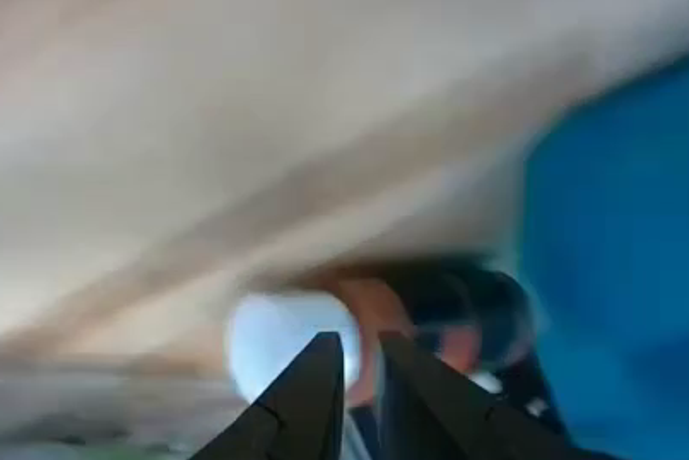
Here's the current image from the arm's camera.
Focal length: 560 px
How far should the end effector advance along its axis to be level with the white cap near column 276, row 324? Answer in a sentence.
The forward distance from the fingertips along the approach axis to the white cap near column 276, row 324 is 2.2 cm.
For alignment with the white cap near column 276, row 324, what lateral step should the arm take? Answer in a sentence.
Compared with the fingertips, the white cap near column 276, row 324 sits off to the side by 1.8 cm to the left.
